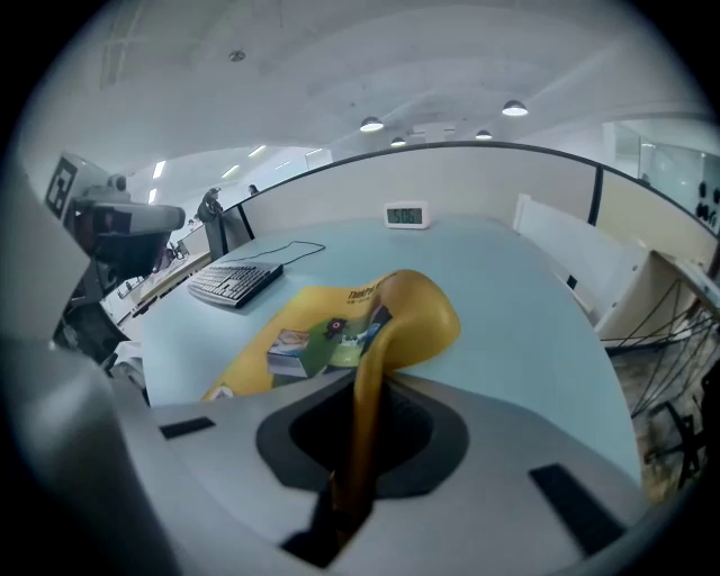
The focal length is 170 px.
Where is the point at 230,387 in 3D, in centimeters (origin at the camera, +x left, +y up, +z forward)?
(15.2, -11.5, 13.7)

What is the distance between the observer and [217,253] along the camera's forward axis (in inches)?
36.10

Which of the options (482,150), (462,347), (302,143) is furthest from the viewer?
(302,143)

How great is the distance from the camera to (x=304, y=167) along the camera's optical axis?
461.6cm

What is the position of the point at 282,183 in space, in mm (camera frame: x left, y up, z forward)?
(430, 504, 728)

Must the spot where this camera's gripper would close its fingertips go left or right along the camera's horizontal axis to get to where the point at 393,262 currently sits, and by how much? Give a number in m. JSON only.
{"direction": "right", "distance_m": 0.055}

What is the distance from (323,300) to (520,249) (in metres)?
0.416

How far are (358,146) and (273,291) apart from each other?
635.7 cm

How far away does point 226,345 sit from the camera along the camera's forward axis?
0.626ft

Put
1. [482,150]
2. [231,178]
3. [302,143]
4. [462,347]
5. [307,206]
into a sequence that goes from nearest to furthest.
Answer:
1. [462,347]
2. [482,150]
3. [307,206]
4. [302,143]
5. [231,178]

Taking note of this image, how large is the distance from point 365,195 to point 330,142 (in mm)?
4856

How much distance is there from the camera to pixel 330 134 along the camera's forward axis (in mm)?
3654

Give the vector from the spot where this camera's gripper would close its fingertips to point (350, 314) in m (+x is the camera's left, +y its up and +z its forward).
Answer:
(0.015, 0.013, 0.105)

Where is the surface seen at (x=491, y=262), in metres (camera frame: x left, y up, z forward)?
(-0.223, 0.037, 0.265)

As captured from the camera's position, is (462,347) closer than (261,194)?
Yes

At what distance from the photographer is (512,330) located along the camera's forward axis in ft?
0.486

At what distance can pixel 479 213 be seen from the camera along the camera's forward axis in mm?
529

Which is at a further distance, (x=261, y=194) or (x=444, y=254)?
(x=261, y=194)

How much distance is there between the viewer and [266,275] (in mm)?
323

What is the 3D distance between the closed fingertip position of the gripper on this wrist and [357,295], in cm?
14.3

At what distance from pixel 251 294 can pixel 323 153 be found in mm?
5989

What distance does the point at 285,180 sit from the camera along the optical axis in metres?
0.726

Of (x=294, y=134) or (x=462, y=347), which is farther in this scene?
(x=294, y=134)

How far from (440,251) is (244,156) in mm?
7015

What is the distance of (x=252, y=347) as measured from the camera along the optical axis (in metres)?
0.185

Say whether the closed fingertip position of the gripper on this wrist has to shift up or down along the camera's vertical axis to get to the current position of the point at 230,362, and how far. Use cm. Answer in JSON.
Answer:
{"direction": "down", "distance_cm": 4.7}

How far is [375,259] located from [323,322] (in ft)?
0.590
